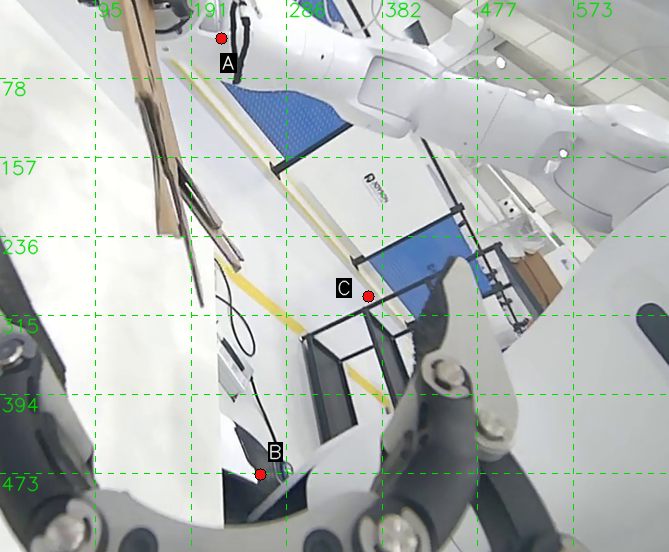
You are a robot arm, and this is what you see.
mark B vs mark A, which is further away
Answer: mark B
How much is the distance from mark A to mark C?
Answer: 156.3 in
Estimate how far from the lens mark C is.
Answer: 168.9 in
